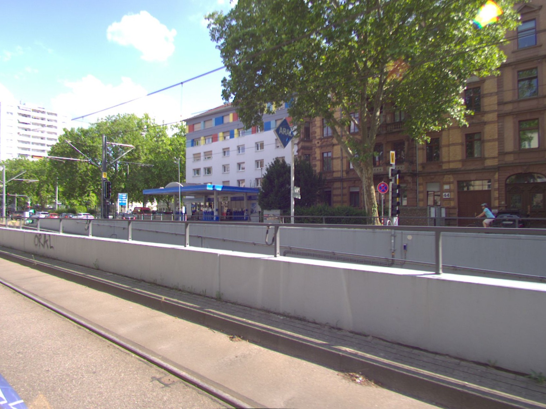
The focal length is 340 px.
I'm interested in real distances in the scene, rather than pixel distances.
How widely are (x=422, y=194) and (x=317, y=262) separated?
2038 cm

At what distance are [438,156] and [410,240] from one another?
2685 centimetres

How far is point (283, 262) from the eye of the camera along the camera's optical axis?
14.2 metres

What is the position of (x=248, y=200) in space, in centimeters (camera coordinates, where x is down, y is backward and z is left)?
(-66, -5500, 405)

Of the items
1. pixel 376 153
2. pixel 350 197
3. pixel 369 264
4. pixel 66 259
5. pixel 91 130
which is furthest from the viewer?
pixel 91 130

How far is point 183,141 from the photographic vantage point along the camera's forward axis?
72.8m

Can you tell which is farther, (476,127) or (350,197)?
(350,197)

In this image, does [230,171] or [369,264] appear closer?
[369,264]

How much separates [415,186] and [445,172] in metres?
2.57

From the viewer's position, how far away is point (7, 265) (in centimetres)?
948

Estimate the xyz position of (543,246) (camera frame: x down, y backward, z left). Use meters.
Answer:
(1.05, -9.05, -6.93)

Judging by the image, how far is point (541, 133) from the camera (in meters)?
25.0

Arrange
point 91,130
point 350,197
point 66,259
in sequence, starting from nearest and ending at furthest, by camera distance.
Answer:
point 66,259, point 350,197, point 91,130

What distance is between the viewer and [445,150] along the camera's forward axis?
28.8 metres

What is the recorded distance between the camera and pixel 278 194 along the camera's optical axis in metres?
31.6

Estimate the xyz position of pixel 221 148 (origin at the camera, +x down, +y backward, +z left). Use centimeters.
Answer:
(-960, -5911, 894)

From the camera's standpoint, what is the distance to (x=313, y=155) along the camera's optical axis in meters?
36.7

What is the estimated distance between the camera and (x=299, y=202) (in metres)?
31.3

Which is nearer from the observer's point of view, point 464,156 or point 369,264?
point 369,264

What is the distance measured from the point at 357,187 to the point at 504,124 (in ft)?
41.3

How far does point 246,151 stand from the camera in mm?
55466

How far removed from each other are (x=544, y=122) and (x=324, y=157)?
58.2 ft

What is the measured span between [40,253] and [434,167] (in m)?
28.6
